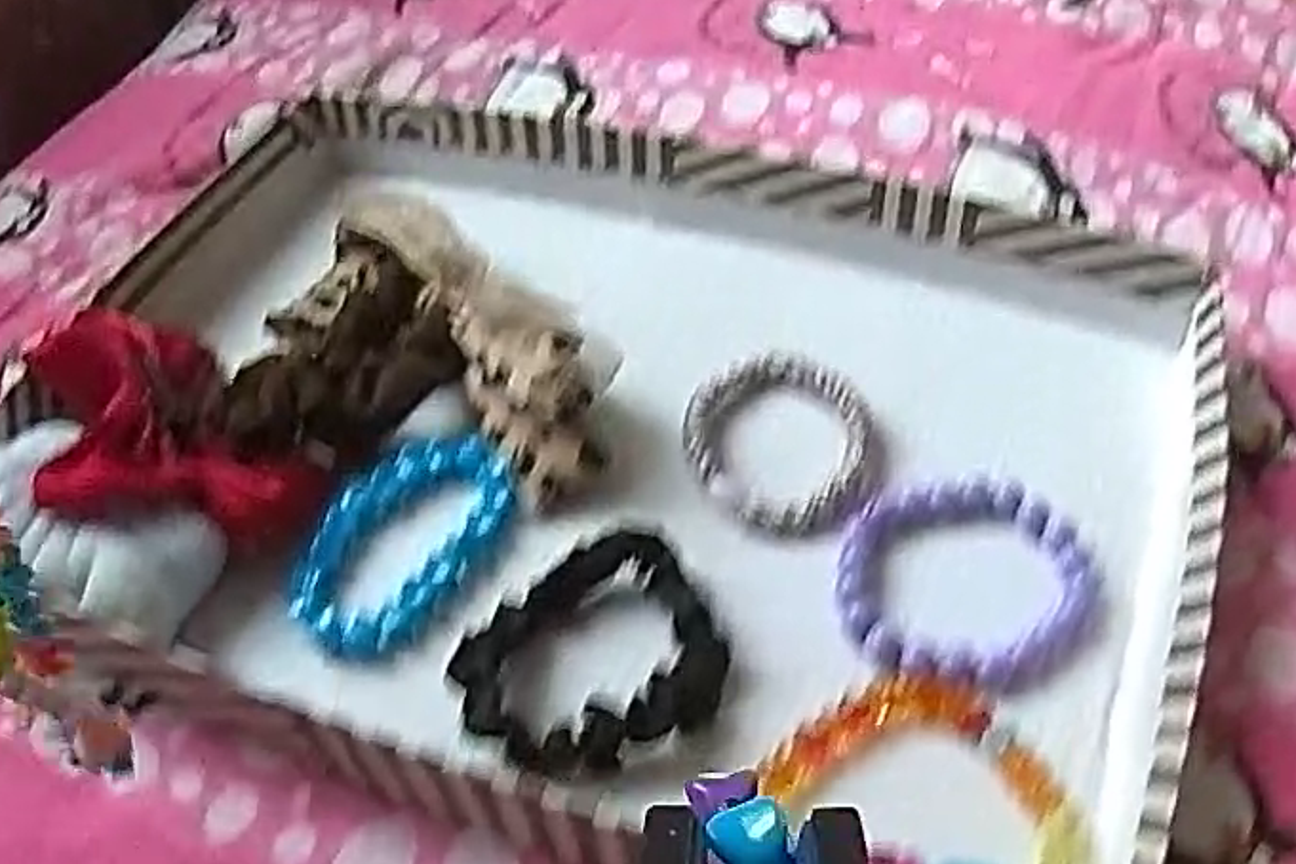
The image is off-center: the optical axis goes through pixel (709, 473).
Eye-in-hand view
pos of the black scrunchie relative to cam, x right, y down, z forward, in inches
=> (-0.3, 1.3, 10.5)
